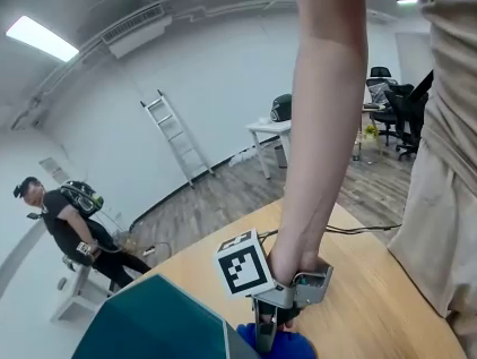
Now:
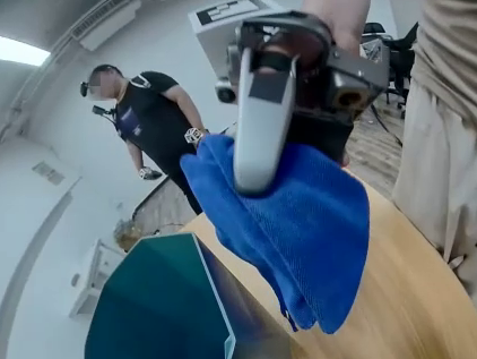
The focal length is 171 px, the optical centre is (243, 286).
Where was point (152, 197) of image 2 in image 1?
[151, 212]
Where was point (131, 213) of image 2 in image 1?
[129, 225]
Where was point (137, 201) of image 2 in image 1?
[136, 214]
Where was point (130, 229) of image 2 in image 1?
[125, 240]
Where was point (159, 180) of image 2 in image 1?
[162, 197]
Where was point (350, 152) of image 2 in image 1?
[348, 191]
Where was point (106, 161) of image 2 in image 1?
[113, 169]
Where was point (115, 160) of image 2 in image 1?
[122, 170]
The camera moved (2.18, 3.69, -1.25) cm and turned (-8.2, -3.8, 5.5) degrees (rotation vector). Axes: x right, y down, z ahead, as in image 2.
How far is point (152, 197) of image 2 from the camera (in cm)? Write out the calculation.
In image 1: (151, 212)
Lens distortion: too large to triangulate
Estimated depth ≈ 329.2 cm
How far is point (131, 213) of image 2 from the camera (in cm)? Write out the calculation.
In image 1: (129, 225)
Lens distortion: too large to triangulate
Estimated depth ≈ 334.7 cm
